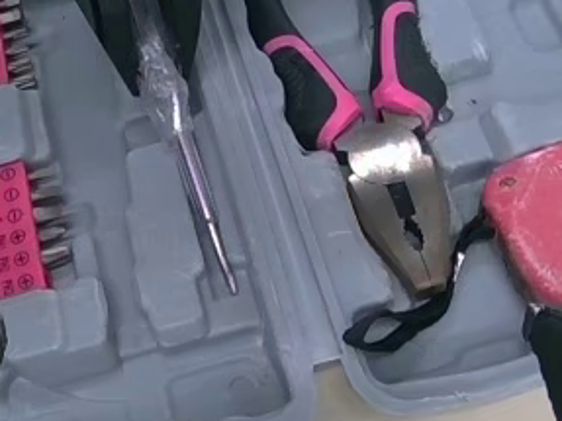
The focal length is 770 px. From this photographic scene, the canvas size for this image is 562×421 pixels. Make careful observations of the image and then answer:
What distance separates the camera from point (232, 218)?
230 mm

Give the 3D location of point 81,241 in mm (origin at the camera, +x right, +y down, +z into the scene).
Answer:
(-63, 10, 234)

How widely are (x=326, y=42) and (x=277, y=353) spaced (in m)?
0.11

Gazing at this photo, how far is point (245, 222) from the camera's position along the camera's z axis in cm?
22.4

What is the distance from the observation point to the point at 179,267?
0.22 m

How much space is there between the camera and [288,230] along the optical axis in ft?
0.73

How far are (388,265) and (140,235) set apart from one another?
74 millimetres

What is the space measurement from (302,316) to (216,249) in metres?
0.03

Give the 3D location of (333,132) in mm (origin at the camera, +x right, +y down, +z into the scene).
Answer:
(15, -23, 237)

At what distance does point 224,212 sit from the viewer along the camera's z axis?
0.23 m

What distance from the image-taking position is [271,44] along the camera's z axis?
0.26 m

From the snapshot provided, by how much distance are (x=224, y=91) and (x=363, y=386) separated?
10.3cm

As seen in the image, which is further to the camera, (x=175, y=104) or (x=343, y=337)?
(x=175, y=104)

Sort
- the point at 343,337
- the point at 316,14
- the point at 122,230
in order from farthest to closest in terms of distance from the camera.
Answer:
the point at 316,14 → the point at 122,230 → the point at 343,337

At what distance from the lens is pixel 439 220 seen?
0.733 feet

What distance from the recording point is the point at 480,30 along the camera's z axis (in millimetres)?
258

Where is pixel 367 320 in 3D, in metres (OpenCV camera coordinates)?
(0.023, 0.030, 0.209)

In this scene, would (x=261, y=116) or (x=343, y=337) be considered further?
(x=261, y=116)

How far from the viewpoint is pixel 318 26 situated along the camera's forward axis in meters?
0.27

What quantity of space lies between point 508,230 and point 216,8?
11.9 centimetres

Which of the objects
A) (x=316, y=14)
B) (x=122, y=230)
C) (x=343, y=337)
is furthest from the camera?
(x=316, y=14)

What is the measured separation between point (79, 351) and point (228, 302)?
0.148 ft

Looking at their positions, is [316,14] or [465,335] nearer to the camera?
[465,335]
